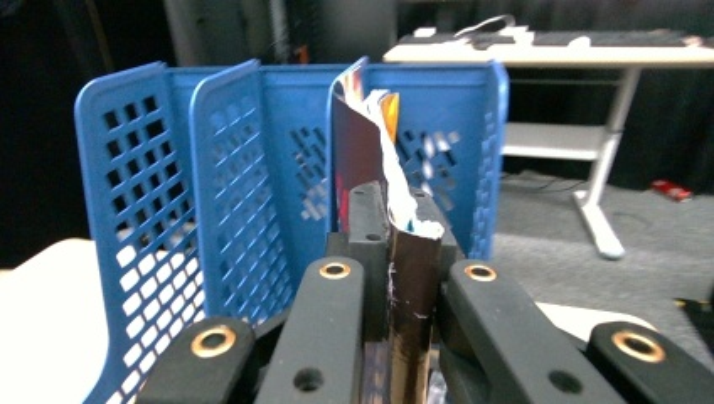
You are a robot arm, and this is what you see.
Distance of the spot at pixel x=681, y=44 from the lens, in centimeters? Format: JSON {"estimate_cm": 112.5}
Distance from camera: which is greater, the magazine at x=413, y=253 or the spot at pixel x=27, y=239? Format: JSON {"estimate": "spot at pixel x=27, y=239"}
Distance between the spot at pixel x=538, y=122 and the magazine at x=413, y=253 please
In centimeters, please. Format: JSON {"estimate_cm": 189.9}
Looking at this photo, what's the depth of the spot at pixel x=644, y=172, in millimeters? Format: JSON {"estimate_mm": 1781}
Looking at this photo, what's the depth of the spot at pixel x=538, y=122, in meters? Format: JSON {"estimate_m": 1.727}
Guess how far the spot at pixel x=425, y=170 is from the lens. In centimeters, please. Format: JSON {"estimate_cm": 27.9}
